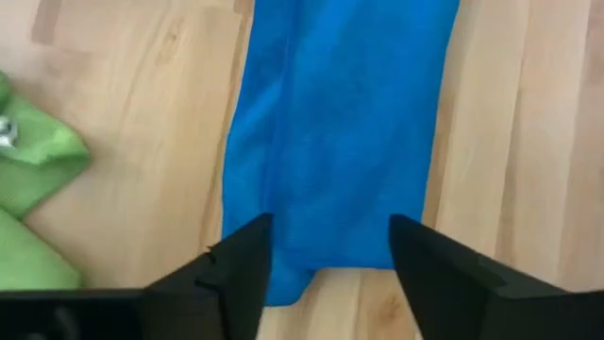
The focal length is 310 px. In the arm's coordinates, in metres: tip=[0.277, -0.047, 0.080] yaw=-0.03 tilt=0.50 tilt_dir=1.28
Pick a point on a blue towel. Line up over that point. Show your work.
Blue towel: at (332, 135)
Going straight down, the gripper lands at: (305, 222)
Gap right in the picture ≈ 0.016 m
Gap up in the picture ≈ 0.052 m
Picture right, in the arm's axes = (cos(yaw), sin(yaw)) = (cos(-0.03), sin(-0.03)) = (1.000, -0.030)
Picture up, in the arm's axes = (-sin(yaw), cos(yaw)) = (0.030, 1.000)
Move = gap right × picture right + gap up × picture up = 0.016 × (1.000, -0.030) + 0.052 × (0.030, 1.000) = (0.018, 0.052) m
Target = tip + move = (0.277, -0.047) + (0.018, 0.052) = (0.295, 0.005) m
Distance to move = √(0.018² + 0.052²) = 0.055 m
Already lined up (within 0.02 m)? 0.055 ≥ 0.02, so no
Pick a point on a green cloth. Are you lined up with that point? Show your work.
Green cloth: at (49, 157)
Going straight down, the gripper lands at: (305, 222)
Gap right in the picture ≈ -0.137 m
Gap up in the picture ≈ 0.035 m
Picture right, in the arm's axes = (cos(yaw), sin(yaw)) = (cos(-0.03), sin(-0.03)) = (1.000, -0.030)
Picture up, in the arm's axes = (-sin(yaw), cos(yaw)) = (0.030, 1.000)
Move = gap right × picture right + gap up × picture up = -0.137 × (1.000, -0.030) + 0.035 × (0.030, 1.000) = (-0.136, 0.039) m
Target = tip + move = (0.277, -0.047) + (-0.136, 0.039) = (0.141, -0.008) m
Distance to move = √((-0.136)² + 0.039²) = 0.141 m
Lined up (within 0.02 m)? 0.141 ≥ 0.02, so no
